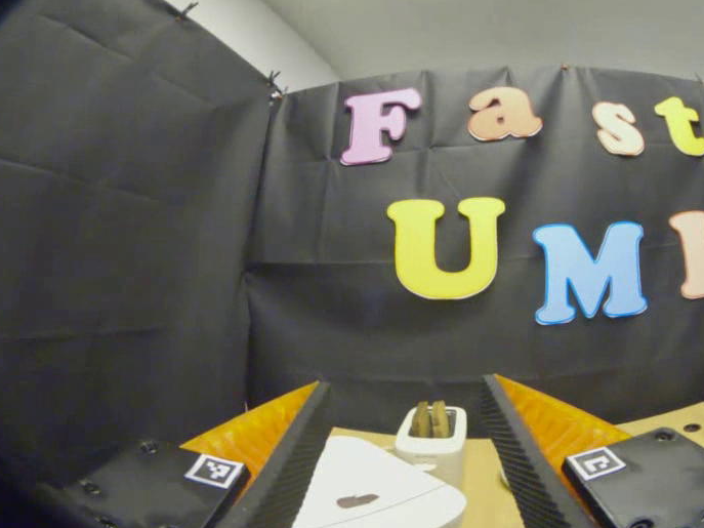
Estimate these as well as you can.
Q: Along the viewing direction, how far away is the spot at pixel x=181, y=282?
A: Around 0.904 m.
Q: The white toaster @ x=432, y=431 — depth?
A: 0.582 m or so.
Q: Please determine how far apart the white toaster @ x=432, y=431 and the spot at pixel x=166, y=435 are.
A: 0.769 m
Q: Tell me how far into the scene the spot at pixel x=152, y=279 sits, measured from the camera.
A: The spot at pixel x=152, y=279 sits about 0.805 m away.
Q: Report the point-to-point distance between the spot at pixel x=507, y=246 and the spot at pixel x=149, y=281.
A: The distance is about 1.013 m.
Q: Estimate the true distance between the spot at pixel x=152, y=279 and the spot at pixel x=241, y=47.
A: Just about 1.924 m.
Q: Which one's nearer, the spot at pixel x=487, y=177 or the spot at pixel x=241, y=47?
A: It's the spot at pixel x=487, y=177.
